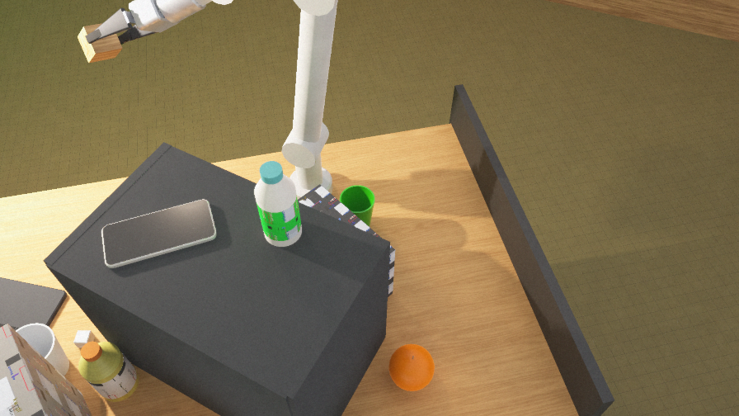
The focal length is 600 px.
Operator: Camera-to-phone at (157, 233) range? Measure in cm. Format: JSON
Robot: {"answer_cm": 88.8}
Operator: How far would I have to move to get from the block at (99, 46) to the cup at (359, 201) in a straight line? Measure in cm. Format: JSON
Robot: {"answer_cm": 60.1}
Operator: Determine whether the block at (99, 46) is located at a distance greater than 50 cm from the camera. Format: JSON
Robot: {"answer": true}
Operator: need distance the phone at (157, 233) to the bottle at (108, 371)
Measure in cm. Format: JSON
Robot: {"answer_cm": 28.3}
